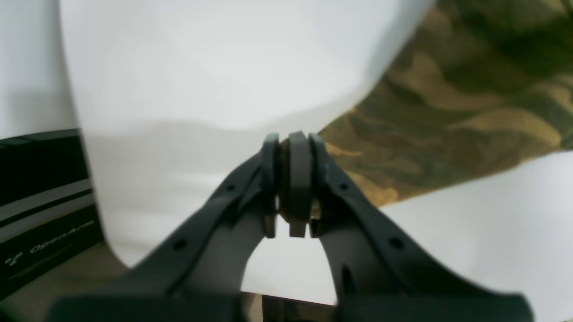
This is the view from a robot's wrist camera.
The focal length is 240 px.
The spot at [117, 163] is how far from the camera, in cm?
Approximately 24.2 centimeters
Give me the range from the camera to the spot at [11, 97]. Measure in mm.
Approximately 334 millimeters
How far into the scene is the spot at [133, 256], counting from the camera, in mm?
Approximately 270 millimeters
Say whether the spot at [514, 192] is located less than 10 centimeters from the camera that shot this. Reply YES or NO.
NO
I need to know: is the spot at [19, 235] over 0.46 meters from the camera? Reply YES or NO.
YES
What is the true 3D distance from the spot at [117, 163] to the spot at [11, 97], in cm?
Approximately 25.8 centimeters
